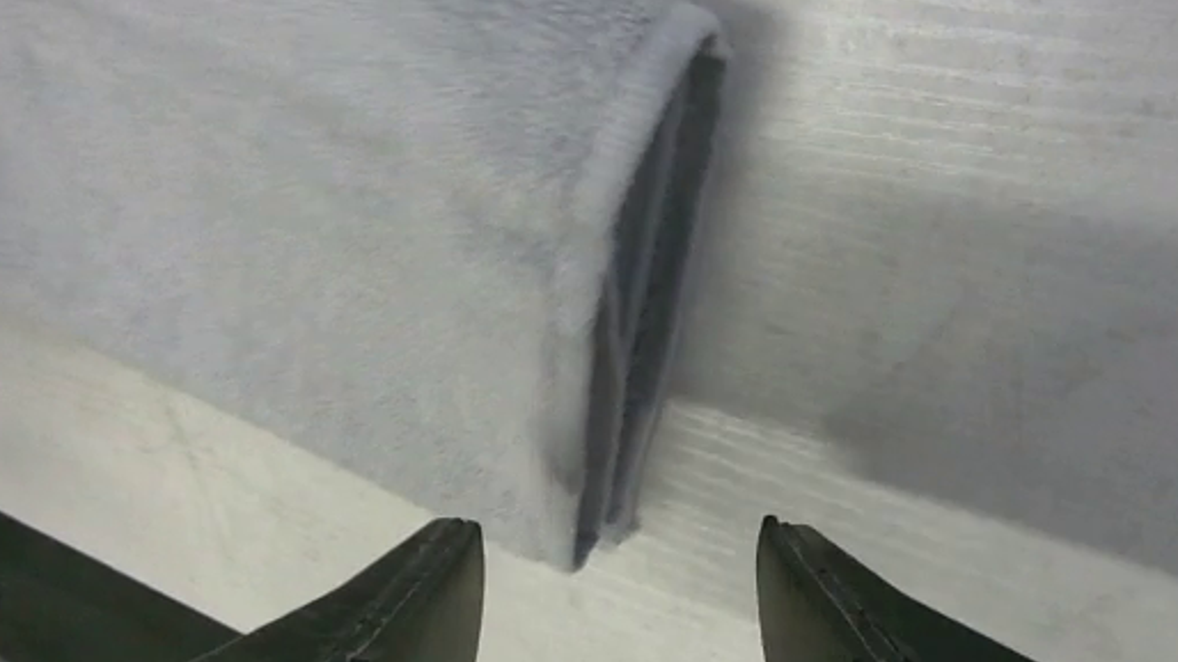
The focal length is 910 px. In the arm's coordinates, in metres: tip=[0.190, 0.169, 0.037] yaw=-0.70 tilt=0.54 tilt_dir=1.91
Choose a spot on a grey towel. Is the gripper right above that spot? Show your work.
Grey towel: pixel (388, 85)
Where the gripper would land: (686, 422)
Offset right in the image ≈ -0.047 m
Offset up in the image ≈ 0.061 m
Image right, in the arm's axes = (cos(yaw), sin(yaw)) = (cos(-0.70), sin(-0.70)) = (0.765, -0.644)
Image up, in the arm's axes = (-sin(yaw), cos(yaw)) = (0.644, 0.765)
Move = offset right * image right + offset up * image up = -0.047 * (0.765, -0.644) + 0.061 * (0.644, 0.765) = (0.003, 0.077) m
New position = tip + move = (0.190, 0.169) + (0.003, 0.077) = (0.193, 0.246) m
Length of the move = sqrt(0.003^2 + 0.077^2) = 0.077 m
Lined up (within 0.02 m)? 0.077 >= 0.02, so no
